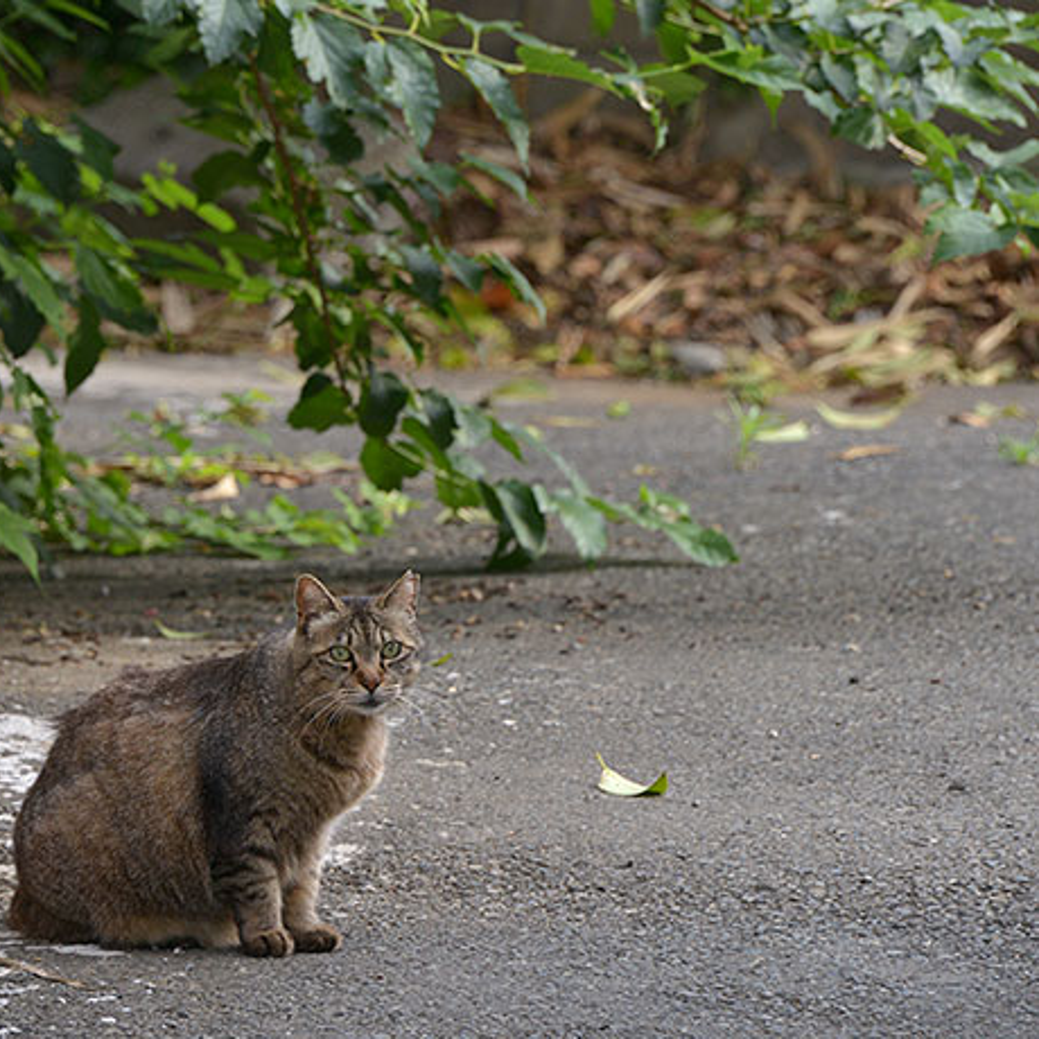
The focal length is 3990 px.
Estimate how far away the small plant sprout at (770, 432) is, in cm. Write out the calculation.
Edge pixels: (734, 433), (811, 433)
Physical span ≈ 32.7 cm
Apparent span = 811 − 734 = 77 px
Distance from the camera = focal length × physical span / apparent span = 3990 × 32.7 / 77 = 1694.5 cm
